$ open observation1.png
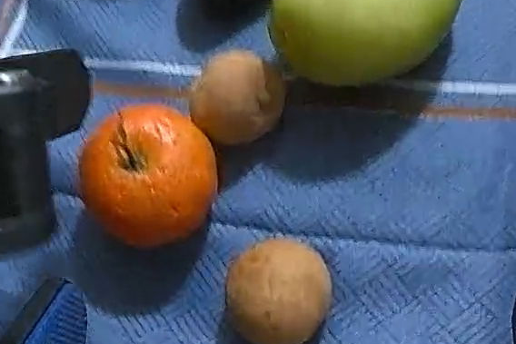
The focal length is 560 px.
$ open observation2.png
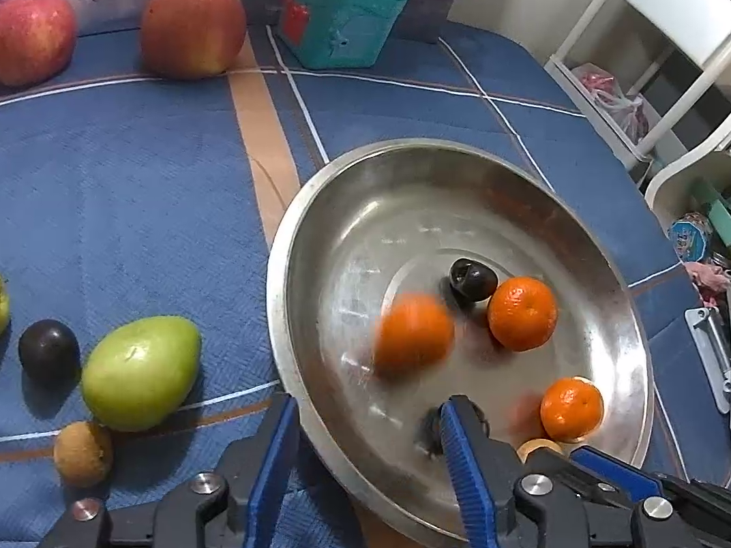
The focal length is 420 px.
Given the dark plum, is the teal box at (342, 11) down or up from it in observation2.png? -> Up
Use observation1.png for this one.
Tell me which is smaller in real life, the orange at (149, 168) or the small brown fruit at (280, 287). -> The small brown fruit
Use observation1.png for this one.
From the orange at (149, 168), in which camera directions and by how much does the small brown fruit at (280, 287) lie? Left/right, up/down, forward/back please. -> Right by 1.2 inches; down by 1.0 inches; back by 0.2 inches
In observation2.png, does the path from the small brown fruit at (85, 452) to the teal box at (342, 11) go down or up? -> Up
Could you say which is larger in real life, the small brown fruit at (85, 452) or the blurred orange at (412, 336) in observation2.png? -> The blurred orange
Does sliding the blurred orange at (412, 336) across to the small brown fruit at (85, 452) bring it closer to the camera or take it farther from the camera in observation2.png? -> Closer
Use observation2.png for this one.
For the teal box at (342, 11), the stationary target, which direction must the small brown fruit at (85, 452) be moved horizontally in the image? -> Right
